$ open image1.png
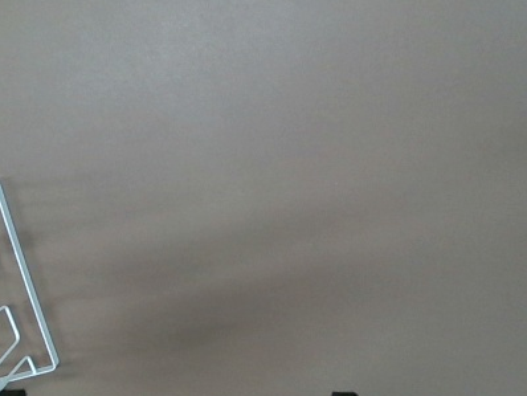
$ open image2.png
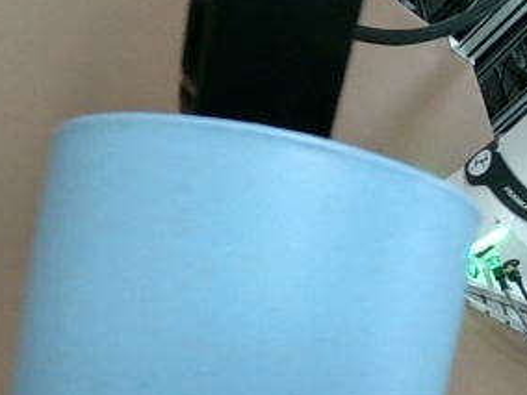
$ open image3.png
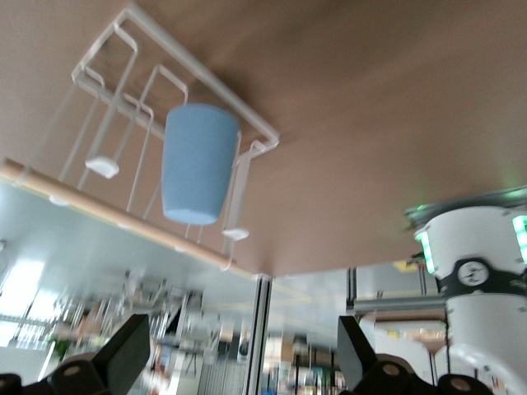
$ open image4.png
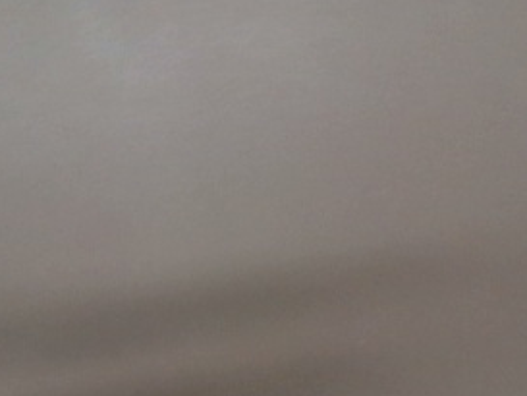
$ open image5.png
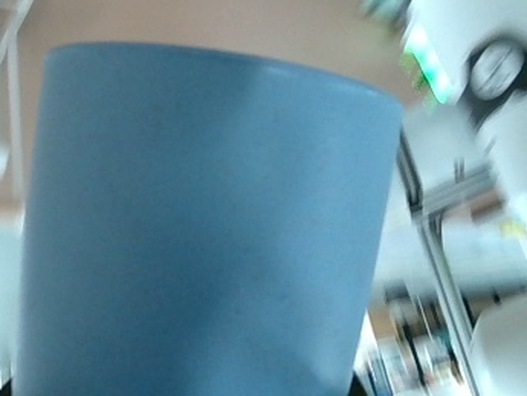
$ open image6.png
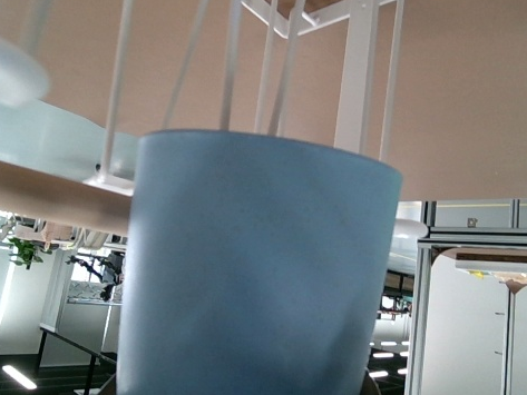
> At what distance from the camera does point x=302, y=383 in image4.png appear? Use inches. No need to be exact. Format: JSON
{"value_in": 21}
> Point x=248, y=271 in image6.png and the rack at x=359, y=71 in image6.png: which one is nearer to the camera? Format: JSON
{"value": "point x=248, y=271 in image6.png"}
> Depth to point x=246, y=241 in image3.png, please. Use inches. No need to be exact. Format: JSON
{"value_in": 31}
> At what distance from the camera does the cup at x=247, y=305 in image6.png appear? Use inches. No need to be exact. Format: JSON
{"value_in": 3}
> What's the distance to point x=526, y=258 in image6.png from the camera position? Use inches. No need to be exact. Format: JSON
{"value_in": 48}
